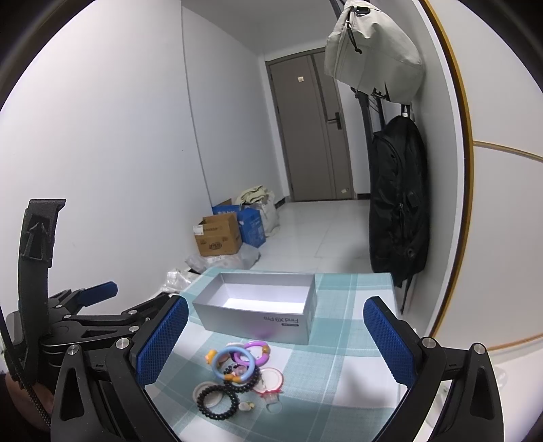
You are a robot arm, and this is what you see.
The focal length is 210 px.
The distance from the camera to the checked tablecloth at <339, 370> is 214 millimeters.
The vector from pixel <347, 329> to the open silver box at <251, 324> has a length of 141 millimeters.
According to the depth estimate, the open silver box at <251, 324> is 279 millimeters from the camera.
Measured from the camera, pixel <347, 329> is 276 millimeters away.
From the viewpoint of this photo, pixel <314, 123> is 2238 millimeters away.
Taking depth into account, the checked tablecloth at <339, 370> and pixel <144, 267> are 1136 millimeters apart.
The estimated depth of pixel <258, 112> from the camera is 2115 millimeters.
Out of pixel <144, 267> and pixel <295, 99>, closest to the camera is pixel <144, 267>.
